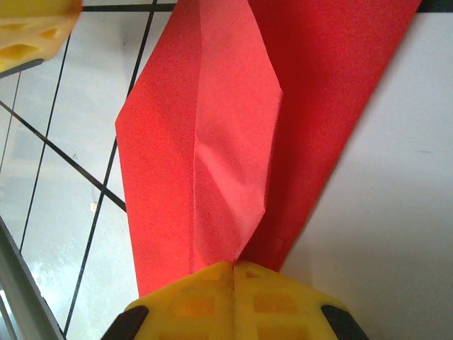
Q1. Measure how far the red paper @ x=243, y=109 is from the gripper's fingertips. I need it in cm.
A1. It measures 5.6 cm.

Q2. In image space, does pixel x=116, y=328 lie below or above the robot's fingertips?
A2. In the image, pixel x=116, y=328 is below the robot's fingertips.

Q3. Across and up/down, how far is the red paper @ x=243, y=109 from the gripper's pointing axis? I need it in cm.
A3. It's 0.3 cm right and 4.9 cm up in the gripper's frame.

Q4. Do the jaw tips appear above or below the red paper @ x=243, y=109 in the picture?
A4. The jaw tips appear below the red paper @ x=243, y=109 in the picture.

